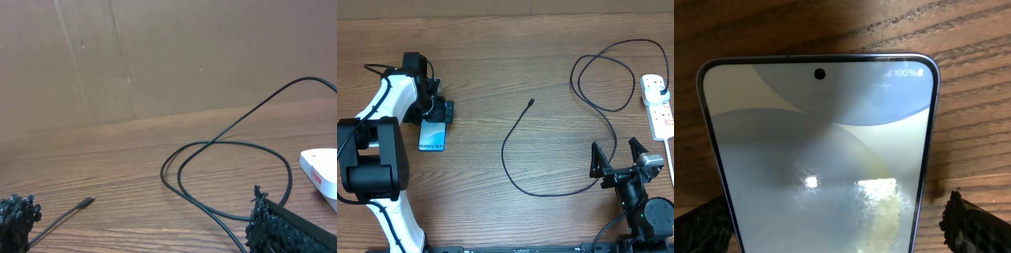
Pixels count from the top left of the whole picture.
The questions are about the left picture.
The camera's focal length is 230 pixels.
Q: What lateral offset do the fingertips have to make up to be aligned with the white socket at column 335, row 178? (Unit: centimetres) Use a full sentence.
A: To line the gripper up with the white socket at column 335, row 178, it needs to move 22 centimetres to the right.
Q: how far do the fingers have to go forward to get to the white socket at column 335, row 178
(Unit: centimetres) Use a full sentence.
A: Projected onto the approach axis, the distance from the fingertips to the white socket at column 335, row 178 comes to 14 centimetres.
